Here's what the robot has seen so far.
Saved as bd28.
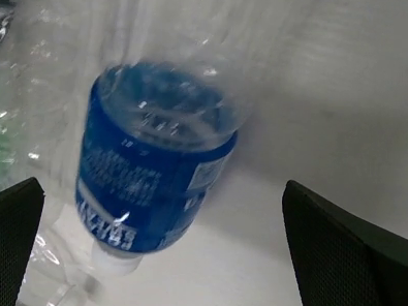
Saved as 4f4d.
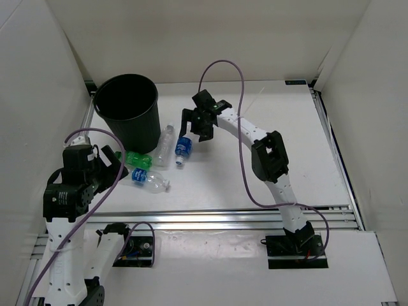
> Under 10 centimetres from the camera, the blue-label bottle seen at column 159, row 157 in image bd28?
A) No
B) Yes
A
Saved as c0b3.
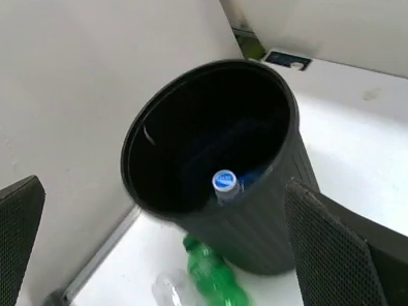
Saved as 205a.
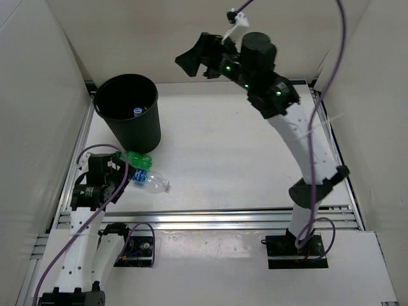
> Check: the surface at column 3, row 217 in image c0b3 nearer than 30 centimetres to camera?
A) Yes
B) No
A
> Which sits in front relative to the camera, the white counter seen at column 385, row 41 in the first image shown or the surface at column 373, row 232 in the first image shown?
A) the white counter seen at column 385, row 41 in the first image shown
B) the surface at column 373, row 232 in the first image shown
B
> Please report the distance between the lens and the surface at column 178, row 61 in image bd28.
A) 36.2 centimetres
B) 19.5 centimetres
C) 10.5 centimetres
B
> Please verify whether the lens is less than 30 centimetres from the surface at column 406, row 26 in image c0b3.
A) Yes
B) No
B
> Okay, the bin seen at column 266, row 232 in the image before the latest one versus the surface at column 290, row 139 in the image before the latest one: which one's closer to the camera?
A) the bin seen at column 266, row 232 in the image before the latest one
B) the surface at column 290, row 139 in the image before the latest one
B
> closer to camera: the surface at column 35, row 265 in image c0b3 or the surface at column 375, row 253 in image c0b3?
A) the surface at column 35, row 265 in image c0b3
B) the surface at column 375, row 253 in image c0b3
B
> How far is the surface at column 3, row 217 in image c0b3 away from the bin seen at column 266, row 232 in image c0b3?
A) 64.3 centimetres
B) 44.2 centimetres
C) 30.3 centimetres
B
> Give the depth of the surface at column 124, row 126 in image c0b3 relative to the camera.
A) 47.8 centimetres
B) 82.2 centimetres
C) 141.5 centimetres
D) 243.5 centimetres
B
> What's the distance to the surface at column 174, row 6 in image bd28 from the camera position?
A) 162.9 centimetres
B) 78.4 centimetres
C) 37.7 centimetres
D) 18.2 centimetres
D
